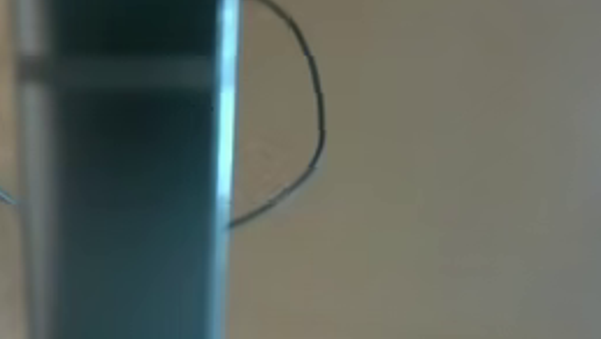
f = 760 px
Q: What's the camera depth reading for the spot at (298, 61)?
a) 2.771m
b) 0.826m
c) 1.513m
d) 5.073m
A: b
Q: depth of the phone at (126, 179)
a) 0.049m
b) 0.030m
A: a
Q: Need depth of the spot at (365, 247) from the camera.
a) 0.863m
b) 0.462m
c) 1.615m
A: a
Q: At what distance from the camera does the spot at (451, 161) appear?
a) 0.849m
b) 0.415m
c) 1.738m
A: a
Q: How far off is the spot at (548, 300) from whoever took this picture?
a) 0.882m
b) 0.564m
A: a
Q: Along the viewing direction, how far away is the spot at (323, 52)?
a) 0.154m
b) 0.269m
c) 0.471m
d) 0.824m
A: d
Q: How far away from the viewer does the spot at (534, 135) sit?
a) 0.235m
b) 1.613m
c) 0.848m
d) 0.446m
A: c
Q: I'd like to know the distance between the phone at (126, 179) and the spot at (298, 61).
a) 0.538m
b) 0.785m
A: b
